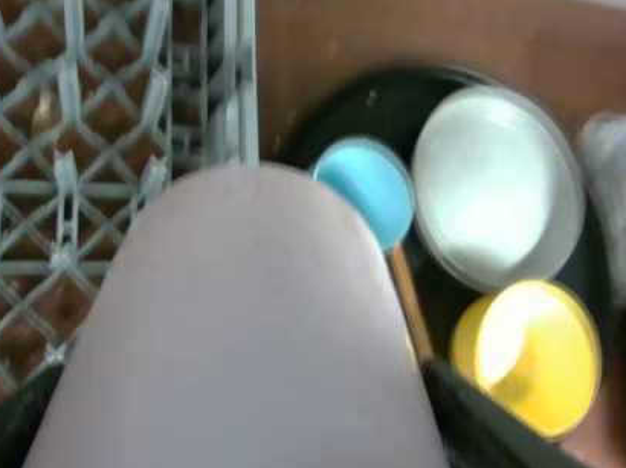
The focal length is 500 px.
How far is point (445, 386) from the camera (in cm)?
8.0
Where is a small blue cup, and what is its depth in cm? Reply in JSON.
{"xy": [361, 168], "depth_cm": 35.6}
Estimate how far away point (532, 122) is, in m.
0.480
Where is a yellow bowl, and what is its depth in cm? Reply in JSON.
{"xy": [524, 340], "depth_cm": 44.9}
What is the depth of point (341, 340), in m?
0.070
